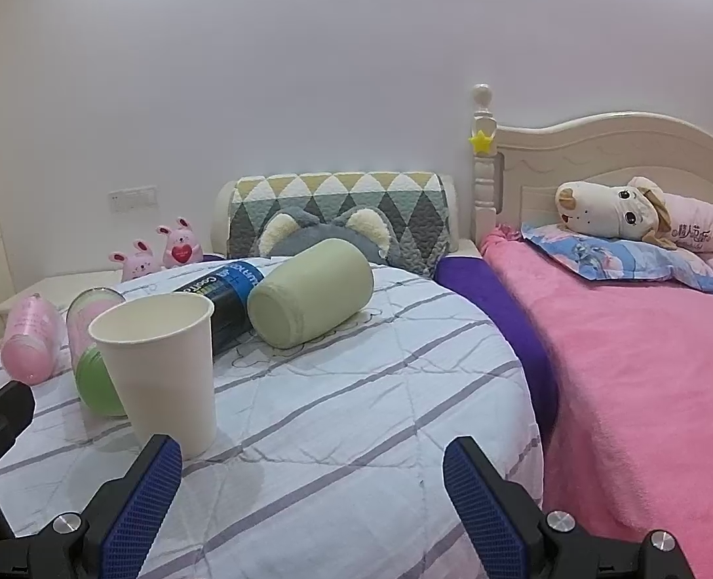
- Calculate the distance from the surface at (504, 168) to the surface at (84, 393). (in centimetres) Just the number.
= 130.3
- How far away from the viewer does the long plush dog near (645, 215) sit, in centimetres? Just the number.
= 99.1
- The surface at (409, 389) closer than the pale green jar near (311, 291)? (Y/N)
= Y
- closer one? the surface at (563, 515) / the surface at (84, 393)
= surface at (563, 515)
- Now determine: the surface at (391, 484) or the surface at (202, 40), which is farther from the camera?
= surface at (202, 40)
